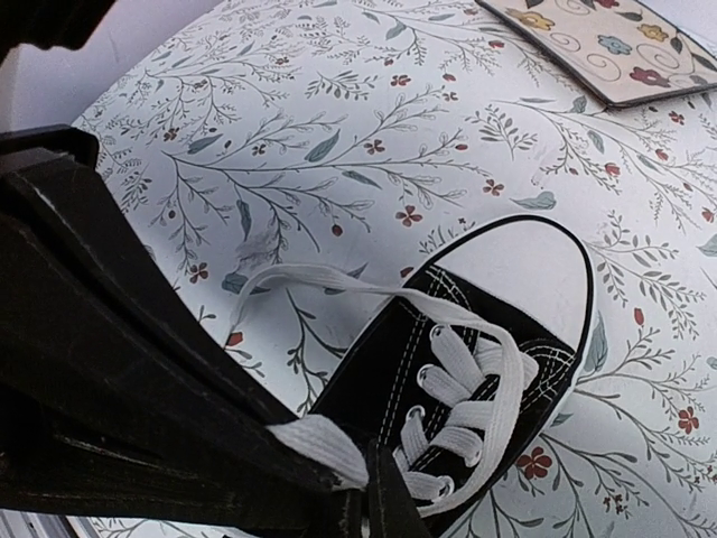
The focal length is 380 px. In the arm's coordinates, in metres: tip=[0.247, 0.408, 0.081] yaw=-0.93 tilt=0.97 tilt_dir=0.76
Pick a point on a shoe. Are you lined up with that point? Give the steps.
Shoe: pixel (466, 363)
Spot straight below the gripper: (365, 462)
Offset right in the image ≈ 0.031 m
Offset up in the image ≈ 0.032 m
Image right, in the arm's axes = (cos(yaw), sin(yaw)) = (cos(-0.93), sin(-0.93)) = (0.598, -0.802)
Image up, in the arm's axes = (-sin(yaw), cos(yaw)) = (0.802, 0.598)
Move = offset right × image right + offset up × image up = 0.031 × (0.598, -0.802) + 0.032 × (0.802, 0.598) = (0.044, -0.006) m
New position = tip + move = (0.247, 0.408) + (0.044, -0.006) = (0.291, 0.402) m
Distance to move = √(0.044² + (-0.006)²) = 0.044 m
Lined up (within 0.02 m)? 0.044 ≥ 0.02, so no
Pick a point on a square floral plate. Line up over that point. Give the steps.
Square floral plate: pixel (621, 49)
Spot straight below the gripper: (365, 462)
Offset right in the image ≈ 0.236 m
Offset up in the image ≈ 0.296 m
Image right, in the arm's axes = (cos(yaw), sin(yaw)) = (cos(-0.93), sin(-0.93)) = (0.598, -0.802)
Image up, in the arm's axes = (-sin(yaw), cos(yaw)) = (0.802, 0.598)
Move = offset right × image right + offset up × image up = 0.236 × (0.598, -0.802) + 0.296 × (0.802, 0.598) = (0.379, -0.012) m
New position = tip + move = (0.247, 0.408) + (0.379, -0.012) = (0.626, 0.396) m
Distance to move = √(0.379² + (-0.012)²) = 0.379 m
Lined up to begin with (within 0.02 m)? 0.379 ≥ 0.02, so no
